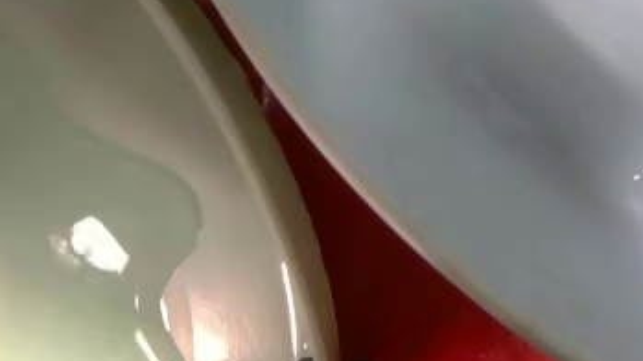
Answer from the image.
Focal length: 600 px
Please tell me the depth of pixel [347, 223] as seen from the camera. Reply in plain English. That's 9.3 cm.
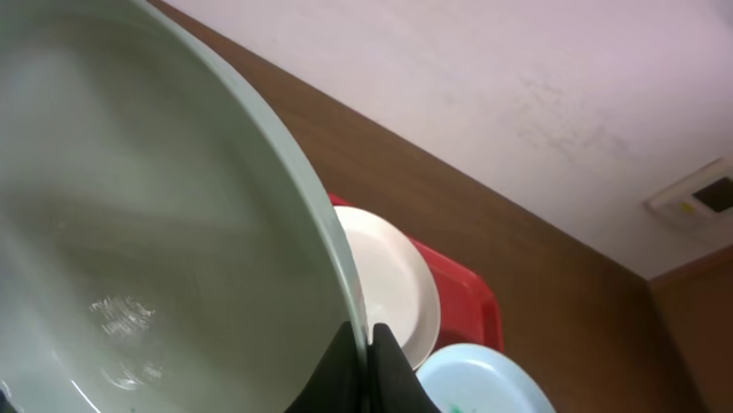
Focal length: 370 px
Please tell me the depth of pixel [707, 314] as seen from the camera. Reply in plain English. That's 70.6 cm.
